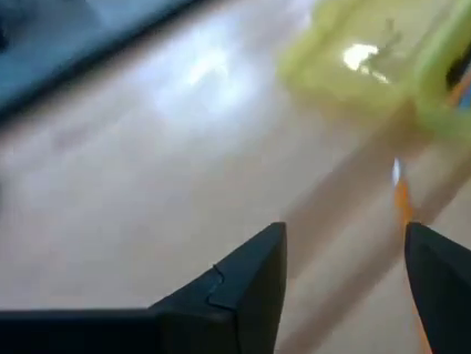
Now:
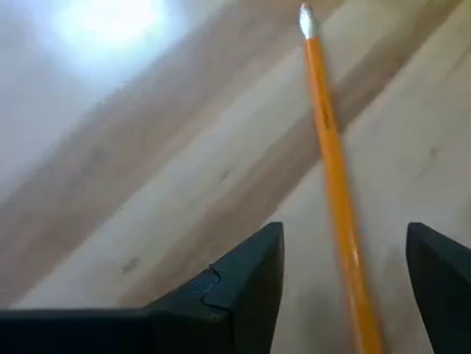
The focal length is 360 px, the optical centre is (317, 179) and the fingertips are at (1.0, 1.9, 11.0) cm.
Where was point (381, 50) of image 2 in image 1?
[439, 189]
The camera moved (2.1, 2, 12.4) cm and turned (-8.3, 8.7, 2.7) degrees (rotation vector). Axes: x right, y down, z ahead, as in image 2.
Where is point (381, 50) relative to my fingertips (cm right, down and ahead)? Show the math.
Same point in image 1: (439, 189)
Lens distortion: small
Corrected for the turn = (439, 189) rotated by (8.3, -8.7, -2.7) degrees = (380, 133)
Shift in y = 133 − 50 = 83 px
Pixels from centre = 133 − 179 = -46 px
Depth = (focal length × move down − pixels from centre × move ahead) ÷ shift = (360 × 2 − (-46) × 12.4) ÷ 83 = (720 − (-570.4)) ÷ 83 = 1290.4 ÷ 83 = 15.5 cm
Right of the camera = (x − centre x) × depth ÷ focal length = (381 − 317) × 15.5 ÷ 360 = 2.8 cm
Down from the camera = (y − centre y) × depth ÷ focal length = (50 − 179) × 15.5 ÷ 360 = -5.6 cm
Offset = (right, down, depth) − fingertips = (2.8, -5.6, 15.5) − (1.0, 1.9, 11.0) = (1.8, -7.5, 4.5) cm
Between the fingers? no
